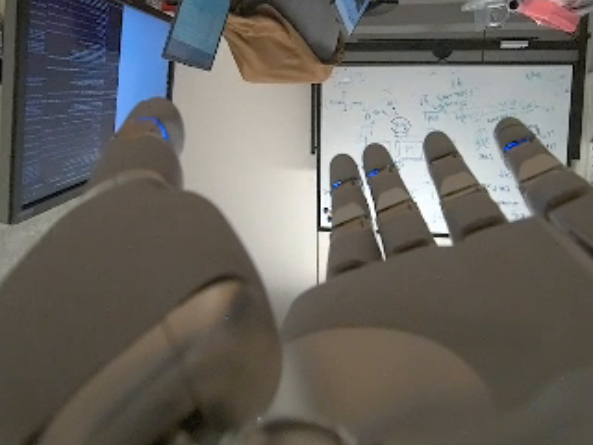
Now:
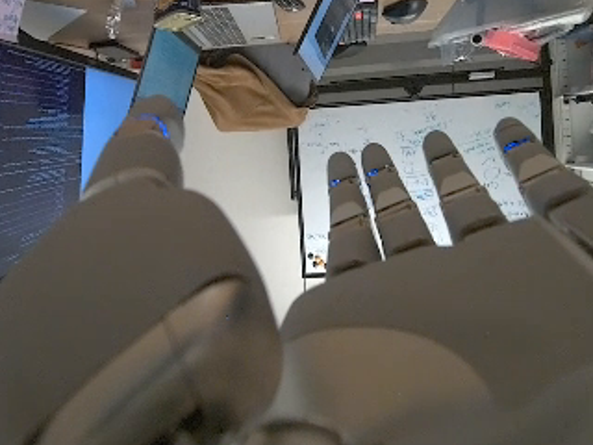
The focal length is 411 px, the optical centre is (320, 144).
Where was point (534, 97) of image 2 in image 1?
[567, 70]
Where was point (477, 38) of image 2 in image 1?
[513, 3]
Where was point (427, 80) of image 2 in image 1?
[456, 45]
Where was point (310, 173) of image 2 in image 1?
[330, 132]
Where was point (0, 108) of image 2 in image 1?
[47, 37]
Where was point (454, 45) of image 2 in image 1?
[490, 10]
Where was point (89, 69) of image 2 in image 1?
[127, 8]
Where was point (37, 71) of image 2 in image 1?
[80, 4]
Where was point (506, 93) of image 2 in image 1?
[538, 64]
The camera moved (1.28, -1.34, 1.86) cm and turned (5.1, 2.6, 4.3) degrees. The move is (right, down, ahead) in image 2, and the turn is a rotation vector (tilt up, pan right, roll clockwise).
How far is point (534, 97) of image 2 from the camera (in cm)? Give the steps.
In image 1: (567, 70)
Lens distortion: small, but non-square pixels can throw off triangulation
Estimated depth ≈ 191.8 cm
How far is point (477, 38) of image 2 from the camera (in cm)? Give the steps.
In image 1: (513, 3)
Lens distortion: small, but non-square pixels can throw off triangulation
Estimated depth ≈ 151.3 cm
